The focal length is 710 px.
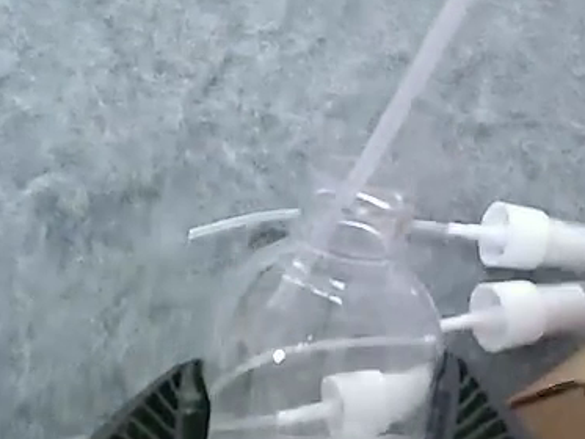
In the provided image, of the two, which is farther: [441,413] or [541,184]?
[541,184]

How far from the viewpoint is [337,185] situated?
0.254 meters

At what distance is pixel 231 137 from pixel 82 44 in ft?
0.201

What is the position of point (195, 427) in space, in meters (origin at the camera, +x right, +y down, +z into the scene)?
(-0.016, 0.033, 0.114)

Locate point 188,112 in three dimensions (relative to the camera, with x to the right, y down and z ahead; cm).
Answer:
(-3.6, -3.8, 25.6)

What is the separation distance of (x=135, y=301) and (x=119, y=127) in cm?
6.2

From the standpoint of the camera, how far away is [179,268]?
23.4 cm

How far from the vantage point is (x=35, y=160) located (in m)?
0.241

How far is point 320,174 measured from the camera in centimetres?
25.5

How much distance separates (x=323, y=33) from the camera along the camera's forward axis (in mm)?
279

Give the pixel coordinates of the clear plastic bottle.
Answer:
[312, 317]

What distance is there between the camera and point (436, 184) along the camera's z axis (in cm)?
26.2

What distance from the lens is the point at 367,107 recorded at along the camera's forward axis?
0.882 feet

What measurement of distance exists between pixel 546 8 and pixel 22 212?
225 millimetres

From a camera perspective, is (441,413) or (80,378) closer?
(441,413)

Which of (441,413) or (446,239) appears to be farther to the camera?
(446,239)

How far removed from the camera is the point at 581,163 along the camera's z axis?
27.6 centimetres

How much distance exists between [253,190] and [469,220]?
8.0 centimetres
